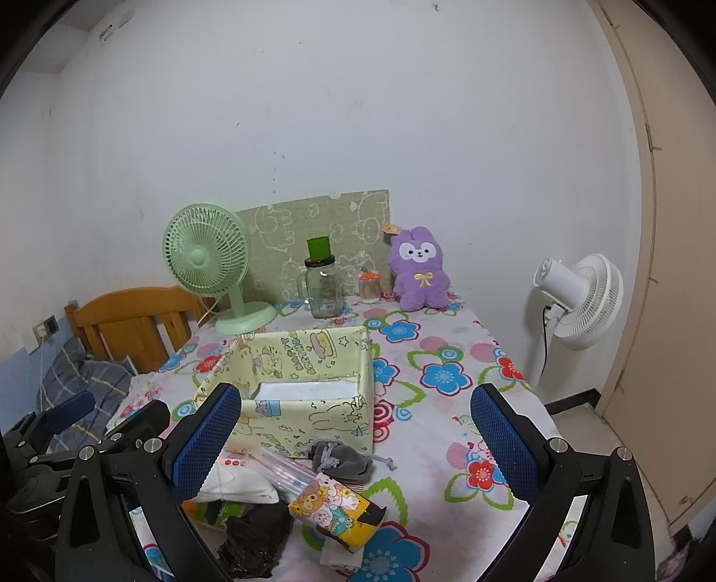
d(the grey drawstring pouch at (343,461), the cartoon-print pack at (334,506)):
4.9 centimeters.
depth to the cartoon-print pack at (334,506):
18.7 centimeters.
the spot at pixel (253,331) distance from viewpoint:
63.4 centimeters.
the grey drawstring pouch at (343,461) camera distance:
23.0 centimeters.
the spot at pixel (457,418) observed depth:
31.9 centimeters.
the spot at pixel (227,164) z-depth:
63.2 centimeters.
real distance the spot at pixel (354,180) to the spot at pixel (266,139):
27.1 centimeters.
